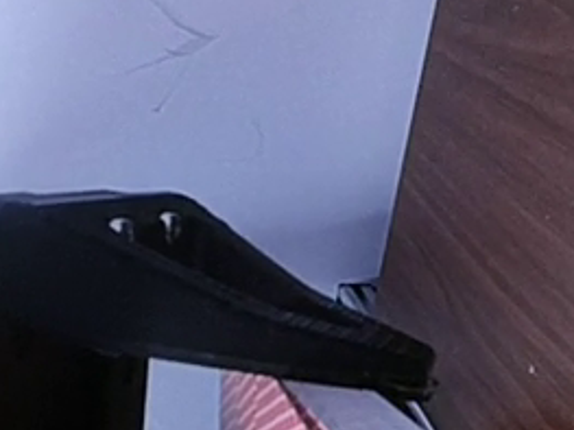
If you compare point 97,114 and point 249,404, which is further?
point 97,114

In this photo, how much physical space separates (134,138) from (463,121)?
24.5cm

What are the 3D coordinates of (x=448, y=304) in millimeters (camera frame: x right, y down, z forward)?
(104, 57, 465)

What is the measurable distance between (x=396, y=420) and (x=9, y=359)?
7.1cm

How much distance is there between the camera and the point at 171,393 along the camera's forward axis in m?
0.651

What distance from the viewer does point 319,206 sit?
608 millimetres

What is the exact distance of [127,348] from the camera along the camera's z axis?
12.5 cm

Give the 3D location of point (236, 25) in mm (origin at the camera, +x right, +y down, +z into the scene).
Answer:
(-38, -138, 528)

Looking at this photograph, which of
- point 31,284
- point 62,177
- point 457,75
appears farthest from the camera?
point 62,177

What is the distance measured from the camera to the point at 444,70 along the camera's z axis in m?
0.478

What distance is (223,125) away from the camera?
56.1 centimetres

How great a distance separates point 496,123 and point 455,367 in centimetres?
15.7

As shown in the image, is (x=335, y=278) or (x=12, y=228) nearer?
(x=12, y=228)

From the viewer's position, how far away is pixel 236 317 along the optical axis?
4.93 inches

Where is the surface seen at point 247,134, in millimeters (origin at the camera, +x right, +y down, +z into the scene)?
(-30, -62, 568)

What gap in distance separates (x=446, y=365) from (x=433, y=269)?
6.5 centimetres

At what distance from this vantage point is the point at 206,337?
0.410 ft

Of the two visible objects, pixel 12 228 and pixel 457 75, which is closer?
pixel 12 228

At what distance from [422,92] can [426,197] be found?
7.4 centimetres

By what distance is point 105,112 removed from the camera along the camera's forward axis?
538mm

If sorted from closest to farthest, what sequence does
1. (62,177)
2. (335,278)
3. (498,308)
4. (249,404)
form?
(249,404), (498,308), (62,177), (335,278)

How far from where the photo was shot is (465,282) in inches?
17.57

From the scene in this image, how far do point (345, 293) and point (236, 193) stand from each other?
0.136 meters
